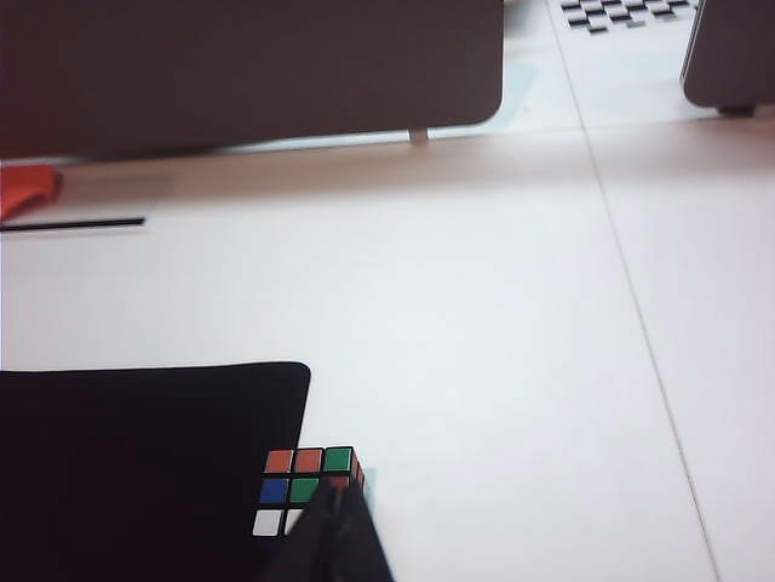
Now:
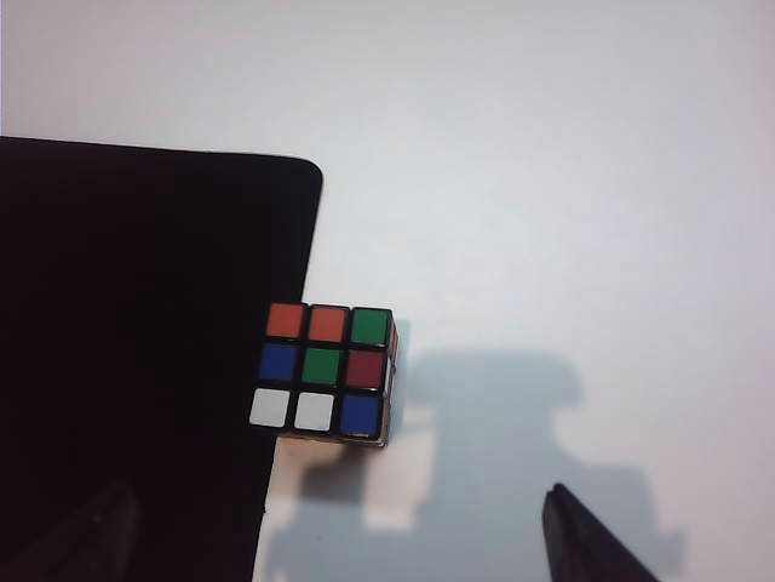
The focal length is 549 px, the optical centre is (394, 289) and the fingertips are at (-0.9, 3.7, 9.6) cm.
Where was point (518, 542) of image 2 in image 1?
out of view
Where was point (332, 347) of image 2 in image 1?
[311, 476]
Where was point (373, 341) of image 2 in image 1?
[340, 468]
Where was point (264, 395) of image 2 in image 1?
[263, 515]
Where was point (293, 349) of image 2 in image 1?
[284, 481]
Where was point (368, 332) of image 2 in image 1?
[337, 463]
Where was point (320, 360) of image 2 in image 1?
[303, 486]
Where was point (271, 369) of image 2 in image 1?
[269, 496]
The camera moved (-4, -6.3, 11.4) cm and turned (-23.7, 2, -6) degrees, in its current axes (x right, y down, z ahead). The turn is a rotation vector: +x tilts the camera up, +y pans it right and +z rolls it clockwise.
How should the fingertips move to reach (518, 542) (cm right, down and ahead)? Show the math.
In image 1: out of view, so can't triangulate
Depth by eye ≈ 26.4 cm
Right of the camera = (x − centre x) × depth ÷ focal length = (518 − 394) × 26.4 ÷ 549 = 6.0 cm
Down from the camera = (y − centre y) × depth ÷ focal length = (542 − 289) × 26.4 ÷ 549 = 12.2 cm
Offset = (right, down, depth) − fingertips = (6.0, 12.2, 26.4) − (-0.9, 3.7, 9.6) = (6.9, 8.5, 16.8) cm
If I closed now, would that point be between the fingertips? no
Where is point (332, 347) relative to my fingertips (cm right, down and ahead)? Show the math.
In image 1: (311, 476)
Lens distortion: small
Without the rotation = (311, 476) rotated by (23.7, -2, 6) degrees = (289, 233)
Parallax in y = 233 − 347 = -114 px
Pixels from centre = 233 − 289 = -56 px
Depth = (focal length × move down − pixels from centre × move ahead) ÷ parallax = (549 × (-6.3) − (-56) × 11.4) ÷ (-114) = (-3458.7 − (-638.4)) ÷ (-114) = -2820.3 ÷ (-114) = 24.7 cm
Right of the camera = (x − centre x) × depth ÷ focal length = (332 − 394) × 24.7 ÷ 549 = -2.8 cm
Down from the camera = (y − centre y) × depth ÷ focal length = (347 − 289) × 24.7 ÷ 549 = 2.6 cm
Offset = (right, down, depth) − fingertips = (-2.8, 2.6, 24.7) − (-0.9, 3.7, 9.6) = (-1.9, -1.1, 15.1) cm
If I closed now, would that point be between the fingertips? no
